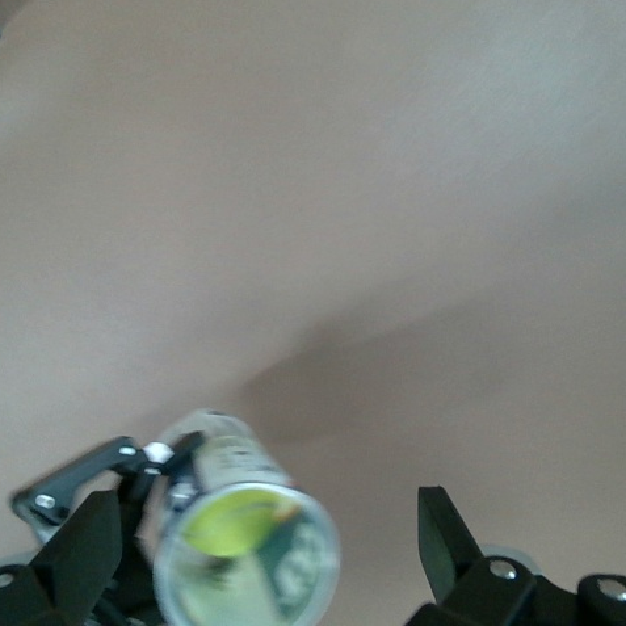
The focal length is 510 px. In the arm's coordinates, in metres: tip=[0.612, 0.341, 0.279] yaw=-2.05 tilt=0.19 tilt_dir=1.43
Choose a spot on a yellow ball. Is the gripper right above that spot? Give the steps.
Yellow ball: pixel (232, 528)
Where the gripper would land: (344, 325)
Offset right in the picture: about -0.033 m
Offset up in the picture: about -0.052 m
Picture right, in the arm's axes = (cos(yaw), sin(yaw)) = (cos(-2.05), sin(-2.05)) = (-0.461, -0.887)
Picture up, in the arm's axes = (-sin(yaw), cos(yaw)) = (0.887, -0.461)
Move = offset right * picture right + offset up * picture up = -0.033 * (-0.461, -0.887) + (-0.052) * (0.887, -0.461) = (-0.031, 0.053) m
Goal = tip + move = (0.612, 0.341) + (-0.031, 0.053) = (0.581, 0.394) m
Length of the move = sqrt((-0.031)^2 + 0.053^2) = 0.061 m
Lined up (within 0.02 m)? 0.061 >= 0.02, so no
